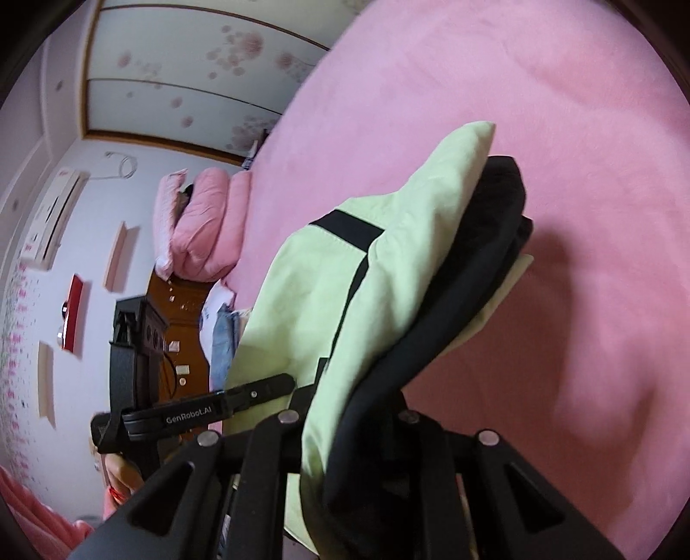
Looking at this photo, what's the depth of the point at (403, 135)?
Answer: 38.4 cm
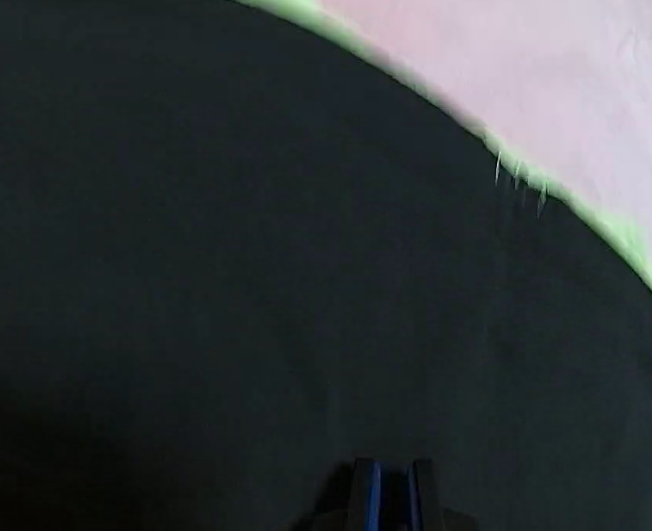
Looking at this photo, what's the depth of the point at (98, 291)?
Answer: 9.2 cm
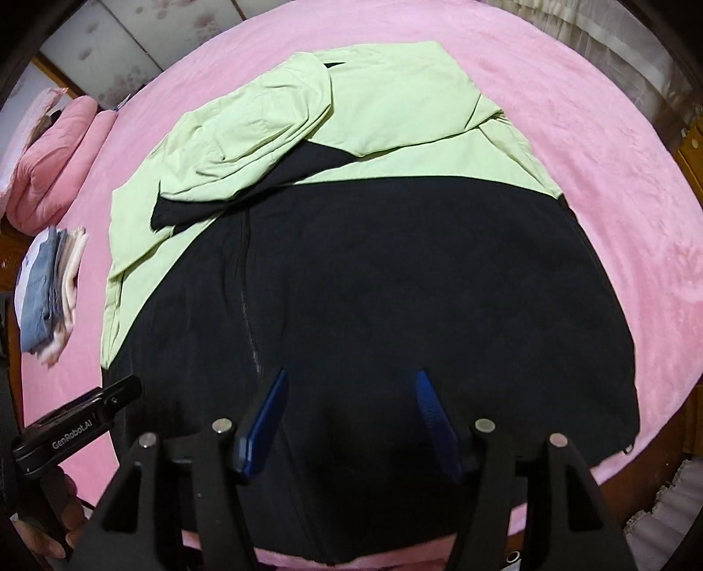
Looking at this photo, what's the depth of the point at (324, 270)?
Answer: 19.5 cm
